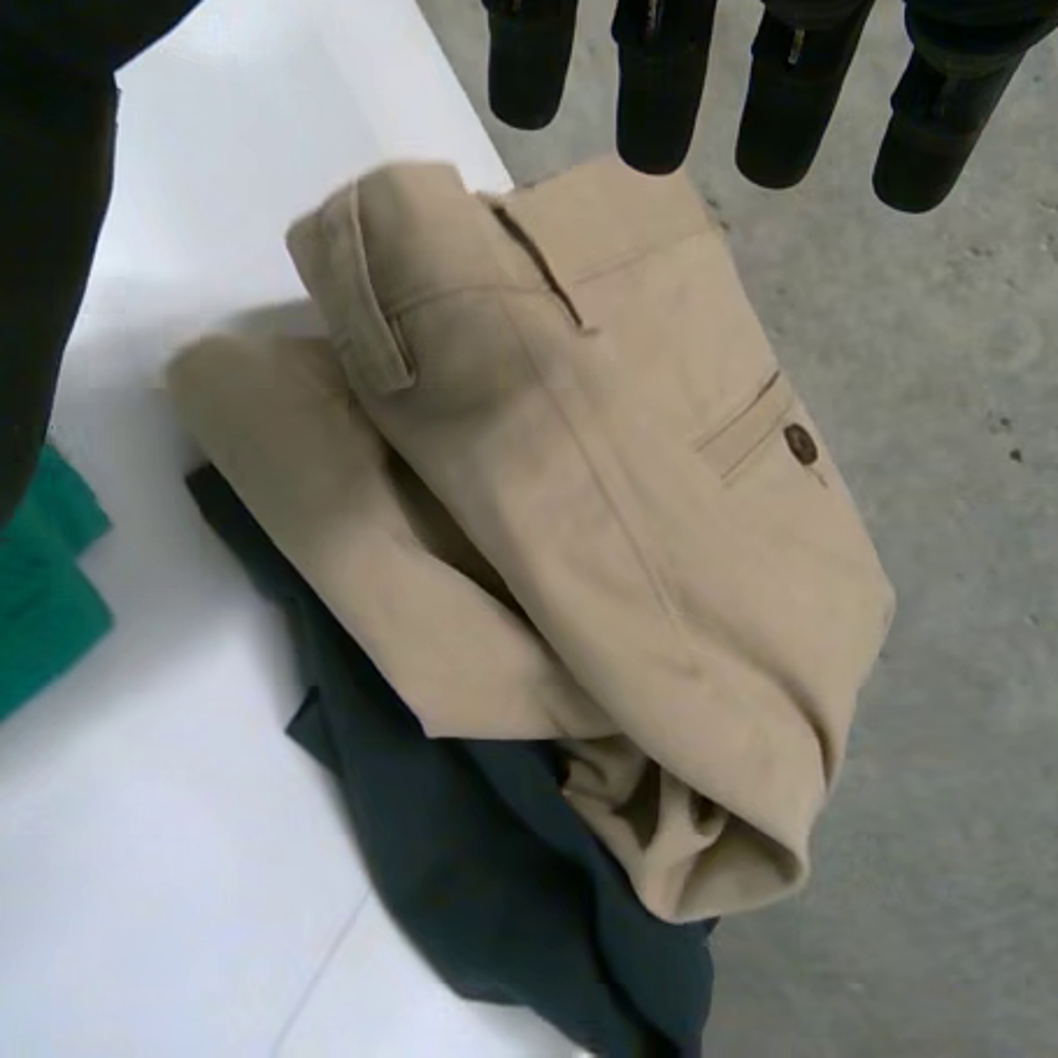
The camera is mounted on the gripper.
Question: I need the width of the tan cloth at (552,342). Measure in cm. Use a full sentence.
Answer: From the image, the width of the tan cloth at (552,342) is estimated at 21.3 cm.

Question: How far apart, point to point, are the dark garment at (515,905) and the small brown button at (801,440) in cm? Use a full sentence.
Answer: The small brown button at (801,440) lies at a distance from the dark garment at (515,905) of about 18.0 cm.

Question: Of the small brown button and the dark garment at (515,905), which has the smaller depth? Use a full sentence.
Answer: In the depth comparison of the small brown button and the dark garment at (515,905), the closer one is the dark garment.

